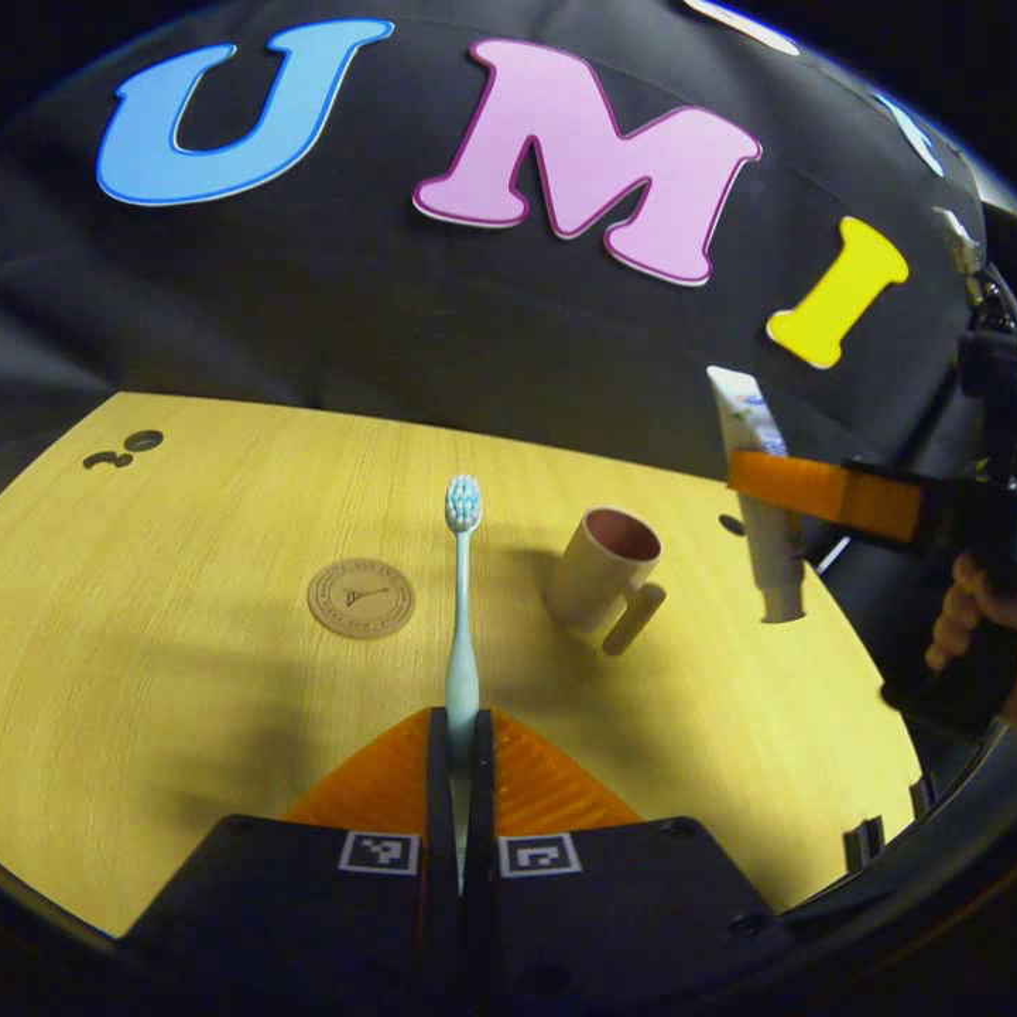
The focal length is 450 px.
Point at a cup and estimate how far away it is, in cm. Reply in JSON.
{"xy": [609, 560], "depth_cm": 32.4}
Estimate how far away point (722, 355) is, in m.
0.502
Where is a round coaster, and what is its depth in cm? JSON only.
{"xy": [363, 595], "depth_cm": 35.9}
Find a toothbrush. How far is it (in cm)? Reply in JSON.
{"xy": [464, 489], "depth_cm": 16.9}
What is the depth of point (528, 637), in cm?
35.8
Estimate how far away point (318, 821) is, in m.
0.071
